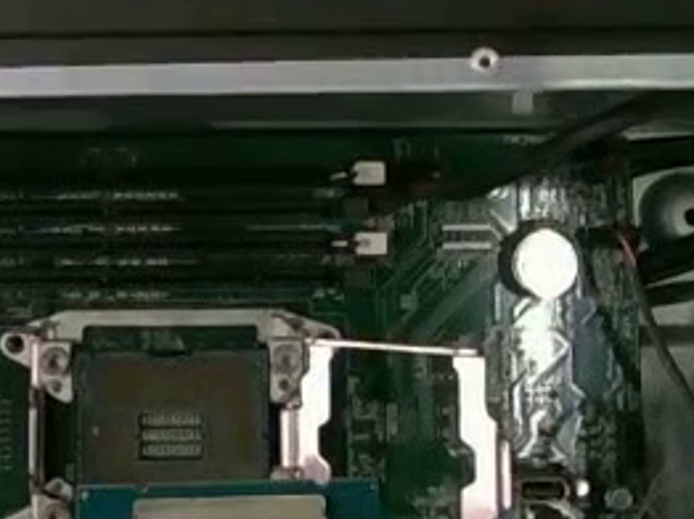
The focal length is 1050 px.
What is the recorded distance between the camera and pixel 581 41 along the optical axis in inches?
7.14

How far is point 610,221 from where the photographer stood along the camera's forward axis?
33.7 centimetres

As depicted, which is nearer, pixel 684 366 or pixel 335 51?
pixel 335 51

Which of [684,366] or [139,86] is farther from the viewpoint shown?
[684,366]

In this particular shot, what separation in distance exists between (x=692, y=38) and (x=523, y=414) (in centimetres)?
17.3

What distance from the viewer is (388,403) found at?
0.329m

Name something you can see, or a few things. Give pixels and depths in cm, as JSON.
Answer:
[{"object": "cpu cover", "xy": [411, 422], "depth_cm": 33.0}]

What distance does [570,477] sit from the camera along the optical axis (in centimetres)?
32.8

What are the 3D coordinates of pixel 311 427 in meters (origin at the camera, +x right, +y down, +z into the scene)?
(-0.011, 0.049, 0.318)

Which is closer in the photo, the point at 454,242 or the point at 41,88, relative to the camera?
the point at 41,88

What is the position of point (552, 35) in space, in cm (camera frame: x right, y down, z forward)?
(3.4, -3.8, 18.1)

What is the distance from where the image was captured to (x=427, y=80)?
17.8 centimetres

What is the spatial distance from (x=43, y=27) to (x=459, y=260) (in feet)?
0.616

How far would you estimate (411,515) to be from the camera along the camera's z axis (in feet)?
1.085

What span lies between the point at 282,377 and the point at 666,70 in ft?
0.549

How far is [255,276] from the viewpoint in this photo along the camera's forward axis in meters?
0.321

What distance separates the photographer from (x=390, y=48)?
17.7 cm

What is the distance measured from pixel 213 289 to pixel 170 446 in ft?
0.159
